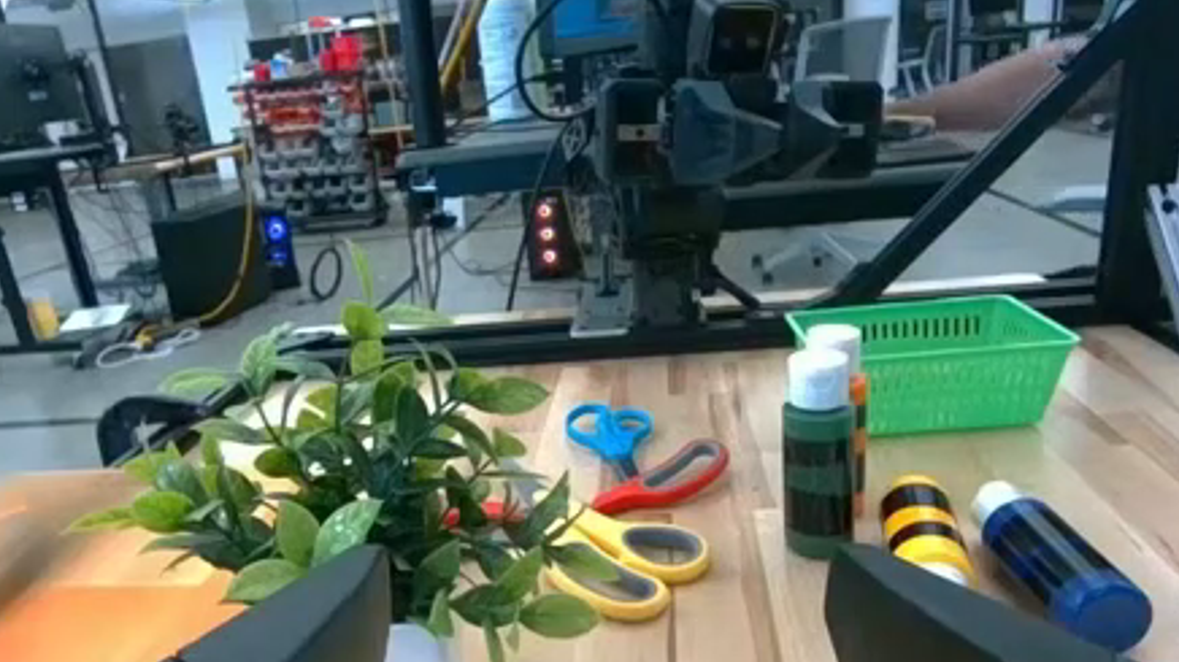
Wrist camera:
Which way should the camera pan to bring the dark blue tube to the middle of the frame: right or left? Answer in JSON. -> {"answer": "right"}
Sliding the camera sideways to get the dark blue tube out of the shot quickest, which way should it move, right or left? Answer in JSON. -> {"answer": "left"}
